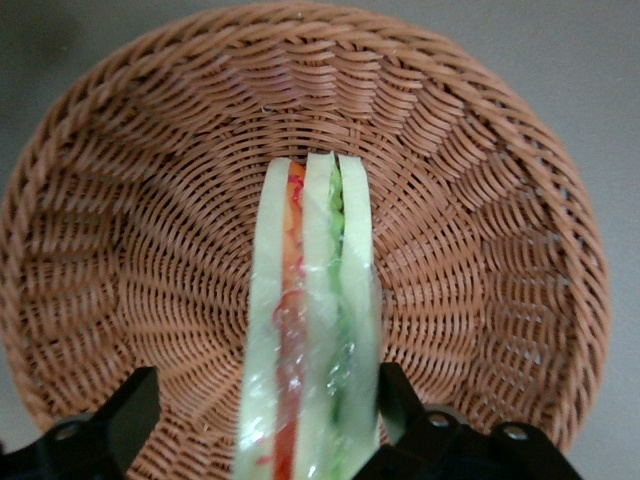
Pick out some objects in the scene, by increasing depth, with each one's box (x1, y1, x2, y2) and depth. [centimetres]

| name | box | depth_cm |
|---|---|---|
| wrapped sandwich | [233, 153, 380, 480] | 13.4 |
| brown wicker basket | [0, 3, 610, 479] | 21.6 |

